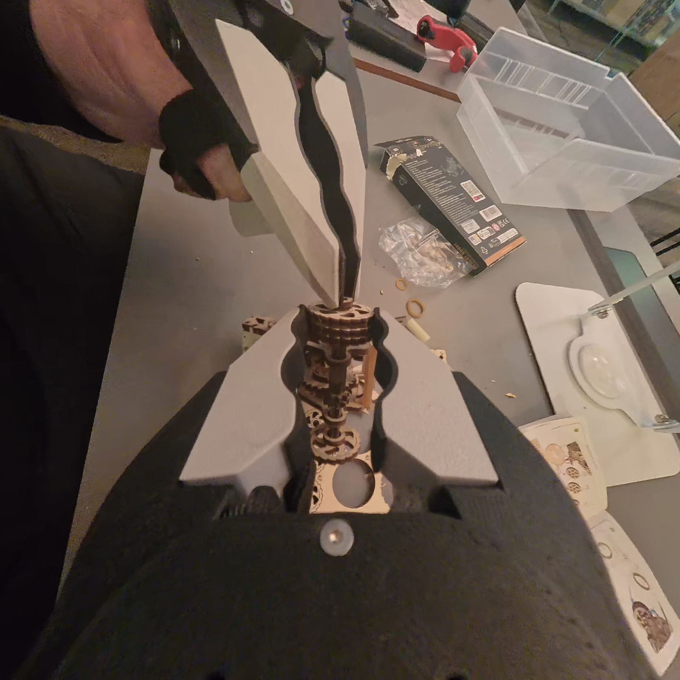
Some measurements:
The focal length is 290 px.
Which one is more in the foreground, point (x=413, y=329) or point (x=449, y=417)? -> point (x=449, y=417)
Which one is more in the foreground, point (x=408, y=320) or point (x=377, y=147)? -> point (x=408, y=320)
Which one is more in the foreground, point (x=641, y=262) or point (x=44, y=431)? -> point (x=44, y=431)
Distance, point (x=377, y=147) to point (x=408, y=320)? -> about 251 millimeters
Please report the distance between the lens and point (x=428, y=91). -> about 478 millimeters
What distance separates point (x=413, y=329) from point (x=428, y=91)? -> about 463 millimeters
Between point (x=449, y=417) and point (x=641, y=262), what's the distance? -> about 623 millimeters
